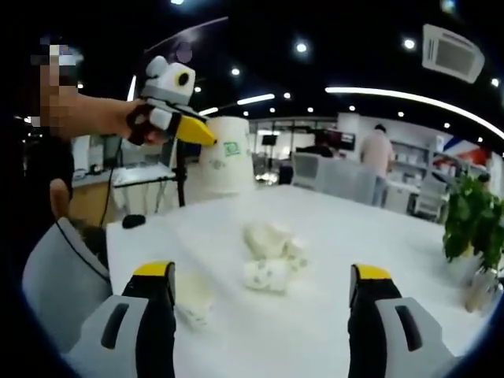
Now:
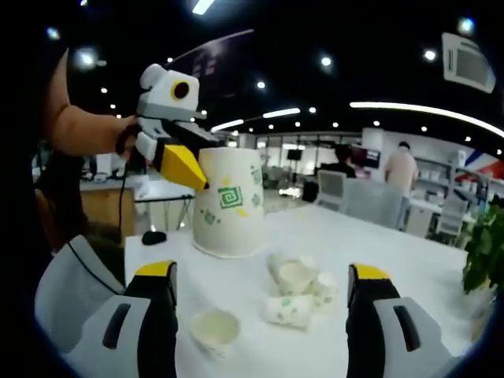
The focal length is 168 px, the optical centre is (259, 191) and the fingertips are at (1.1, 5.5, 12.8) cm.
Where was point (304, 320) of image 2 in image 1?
[281, 283]
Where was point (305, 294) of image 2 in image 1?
[280, 257]
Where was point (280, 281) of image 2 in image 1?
[255, 247]
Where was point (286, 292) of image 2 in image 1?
[261, 256]
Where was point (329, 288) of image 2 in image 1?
[303, 250]
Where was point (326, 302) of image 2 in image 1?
[302, 266]
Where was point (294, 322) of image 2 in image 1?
[271, 286]
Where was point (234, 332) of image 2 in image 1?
[212, 297]
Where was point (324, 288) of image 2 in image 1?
[299, 251]
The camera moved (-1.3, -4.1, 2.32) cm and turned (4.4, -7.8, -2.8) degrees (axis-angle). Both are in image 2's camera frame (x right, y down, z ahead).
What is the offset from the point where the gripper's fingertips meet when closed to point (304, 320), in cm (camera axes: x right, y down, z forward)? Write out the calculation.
Same point in image 1: (281, 283)
Lens distortion: too large to triangulate
Estimated depth ≈ 22.3 cm
Right of the camera ≈ 7.9 cm
Down from the camera ≈ 22.6 cm
From the fingertips = (right, down, depth) - fingertips = (7.9, 22.6, 22.3) - (1.1, 5.5, 12.8) = (6.8, 17.1, 9.5) cm
Would closing now pinch that exact spot? no
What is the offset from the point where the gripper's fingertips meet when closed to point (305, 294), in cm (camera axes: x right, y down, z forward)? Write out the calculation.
Same point in image 1: (280, 257)
Lens distortion: too large to triangulate
Estimated depth ≈ 27.6 cm
Right of the camera ≈ 9.0 cm
Down from the camera ≈ 20.1 cm
From the fingertips = (right, down, depth) - fingertips = (9.0, 20.1, 27.6) - (1.1, 5.5, 12.8) = (7.9, 14.6, 14.8) cm
Would closing now pinch that exact spot? no
